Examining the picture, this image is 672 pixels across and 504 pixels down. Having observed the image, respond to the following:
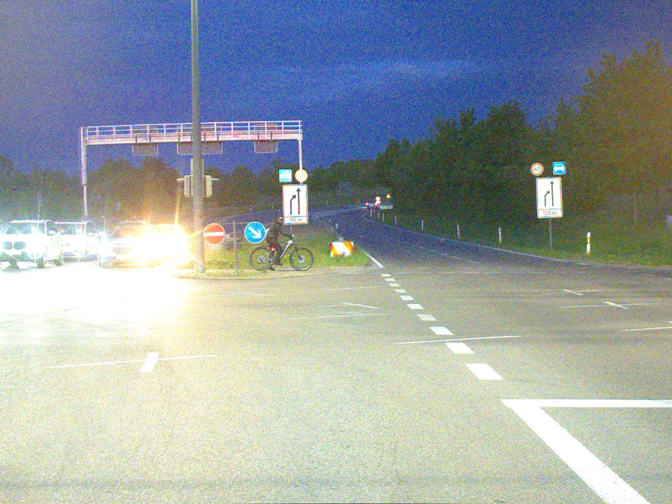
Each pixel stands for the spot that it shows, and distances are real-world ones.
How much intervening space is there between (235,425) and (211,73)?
32.2m

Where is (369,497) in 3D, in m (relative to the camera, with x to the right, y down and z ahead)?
(0.19, 1.36, 8.04)

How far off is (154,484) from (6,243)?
1646 inches

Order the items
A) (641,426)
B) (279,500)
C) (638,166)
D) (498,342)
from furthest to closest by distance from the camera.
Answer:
(638,166) → (498,342) → (641,426) → (279,500)

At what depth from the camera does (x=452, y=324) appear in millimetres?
22209

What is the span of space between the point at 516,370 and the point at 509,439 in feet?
16.5

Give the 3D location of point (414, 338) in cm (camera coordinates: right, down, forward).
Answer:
(106, 116, 1943)

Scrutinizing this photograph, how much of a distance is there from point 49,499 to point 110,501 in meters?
0.37

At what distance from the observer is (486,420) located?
443 inches

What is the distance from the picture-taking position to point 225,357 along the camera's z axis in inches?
657

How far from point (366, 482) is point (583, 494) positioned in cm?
130

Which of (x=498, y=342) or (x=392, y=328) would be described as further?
(x=392, y=328)

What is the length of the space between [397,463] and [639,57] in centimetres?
6268

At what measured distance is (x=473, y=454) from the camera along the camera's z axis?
9614 millimetres

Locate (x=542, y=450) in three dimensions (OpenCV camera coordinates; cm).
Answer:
(140, 134, 978)

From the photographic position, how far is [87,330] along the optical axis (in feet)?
68.3

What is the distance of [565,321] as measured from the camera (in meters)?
23.0

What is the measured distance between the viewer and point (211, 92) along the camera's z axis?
42286mm

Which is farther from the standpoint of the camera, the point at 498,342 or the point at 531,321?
the point at 531,321

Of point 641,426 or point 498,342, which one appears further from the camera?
point 498,342

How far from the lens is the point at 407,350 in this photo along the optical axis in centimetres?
1746

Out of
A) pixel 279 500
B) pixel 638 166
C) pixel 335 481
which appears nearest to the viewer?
pixel 279 500

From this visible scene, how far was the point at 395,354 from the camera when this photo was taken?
1716cm
